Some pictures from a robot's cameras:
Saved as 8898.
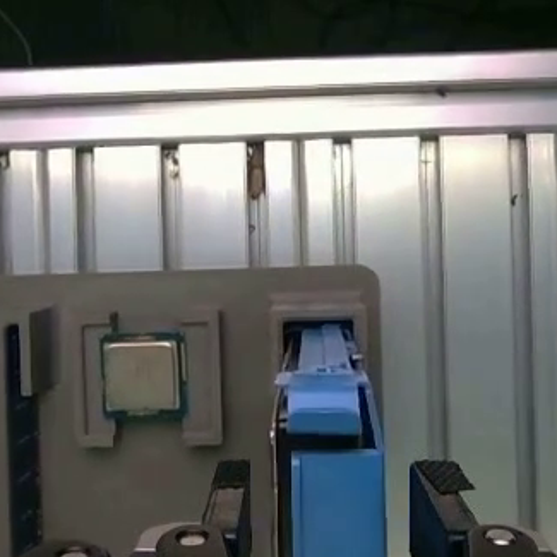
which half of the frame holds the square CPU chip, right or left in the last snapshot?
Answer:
left
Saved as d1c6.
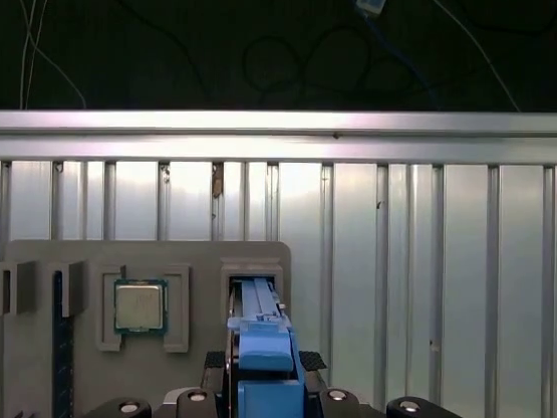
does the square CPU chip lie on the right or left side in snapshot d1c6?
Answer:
left
